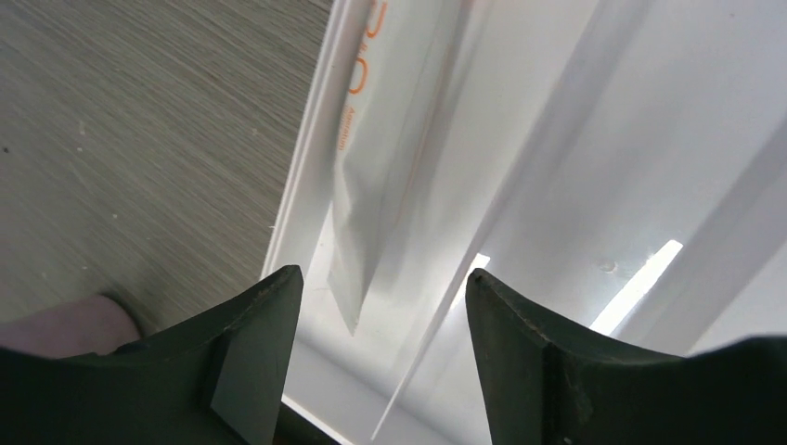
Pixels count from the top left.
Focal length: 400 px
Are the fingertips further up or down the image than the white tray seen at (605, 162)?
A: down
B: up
A
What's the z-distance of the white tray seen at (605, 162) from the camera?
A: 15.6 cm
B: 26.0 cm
A
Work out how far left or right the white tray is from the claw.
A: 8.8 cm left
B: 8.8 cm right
B
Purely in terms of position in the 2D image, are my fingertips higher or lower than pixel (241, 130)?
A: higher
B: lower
B
